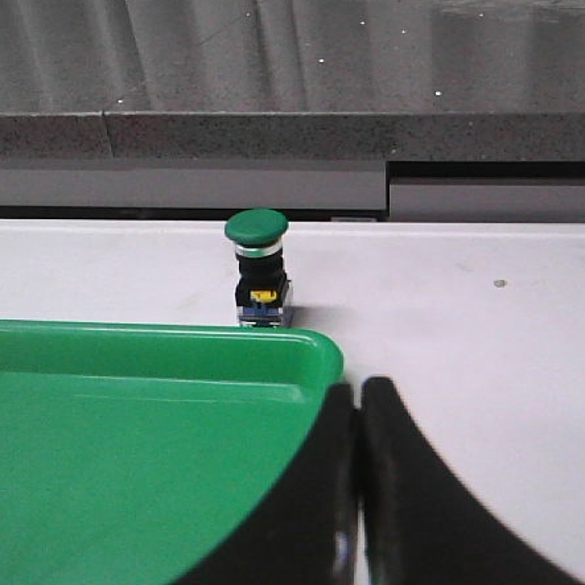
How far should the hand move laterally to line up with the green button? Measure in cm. left 6.3 cm
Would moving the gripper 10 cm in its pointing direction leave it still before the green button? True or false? true
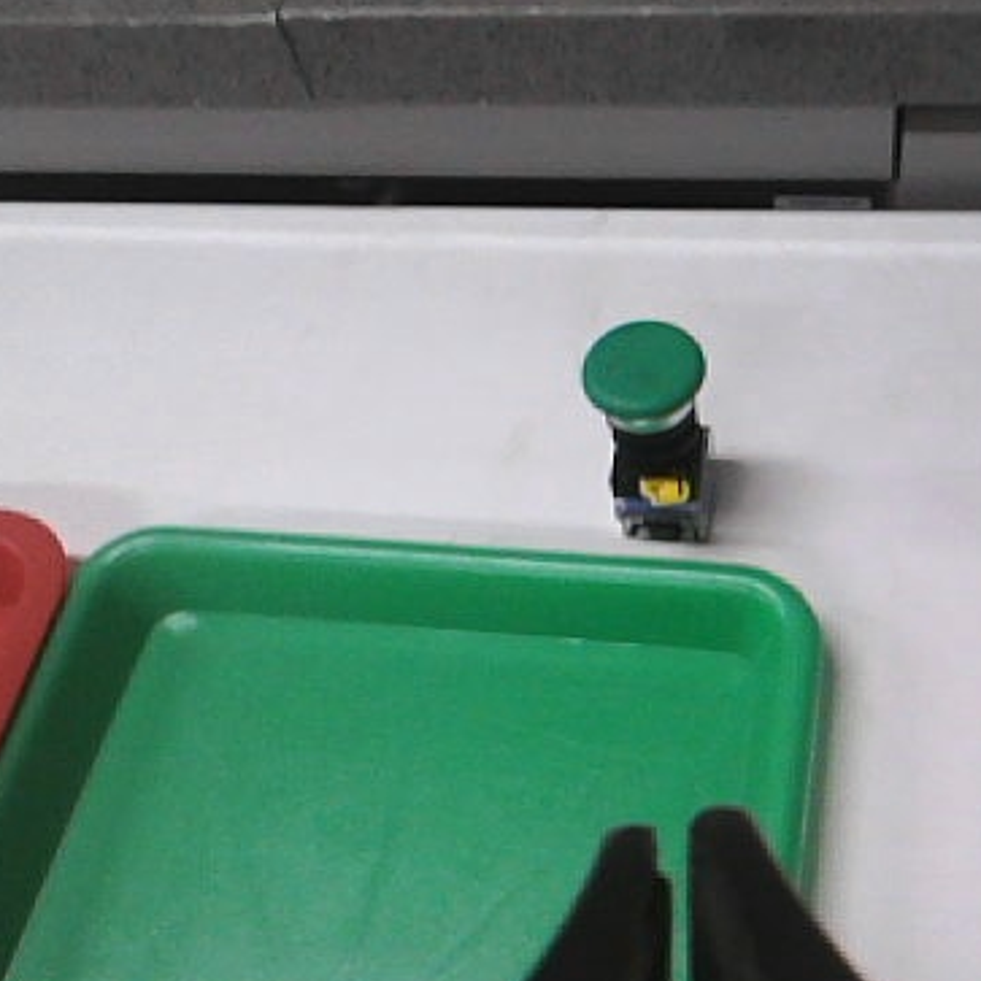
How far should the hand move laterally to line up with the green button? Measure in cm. left 1.0 cm
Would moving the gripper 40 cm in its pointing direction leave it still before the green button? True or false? false
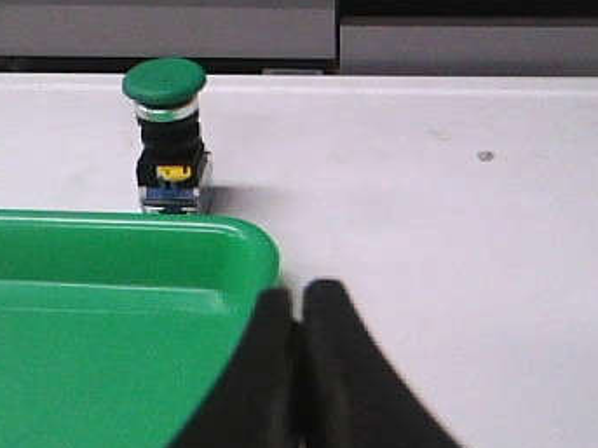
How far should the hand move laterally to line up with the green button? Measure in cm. left 6.3 cm
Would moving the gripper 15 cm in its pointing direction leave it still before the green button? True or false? true
